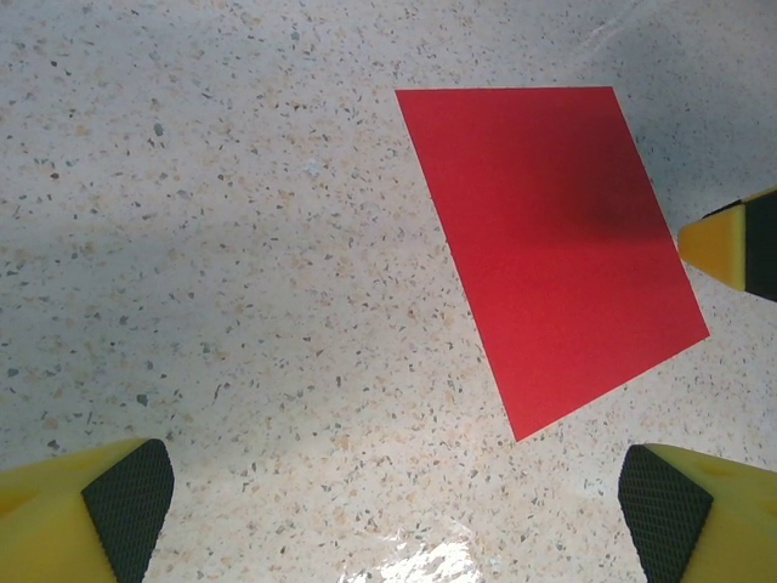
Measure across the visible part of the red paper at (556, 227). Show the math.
Real span ≈ 18.9 cm
Edge pixels: (508, 89), (613, 388)
Span in the image = √((613 - 508)² + (388 - 89)²) = 317 px
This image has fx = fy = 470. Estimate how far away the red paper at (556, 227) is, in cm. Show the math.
Depth = focal length · real span / span in the image = 470 · 18.9 / 317 = 28.0 cm
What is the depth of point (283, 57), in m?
0.222
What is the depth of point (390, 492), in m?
0.196
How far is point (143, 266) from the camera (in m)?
0.174
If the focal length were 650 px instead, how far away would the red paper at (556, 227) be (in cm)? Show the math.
Depth = focal length · real span / span in the image = 650 · 18.9 / 317 = 38.8 cm
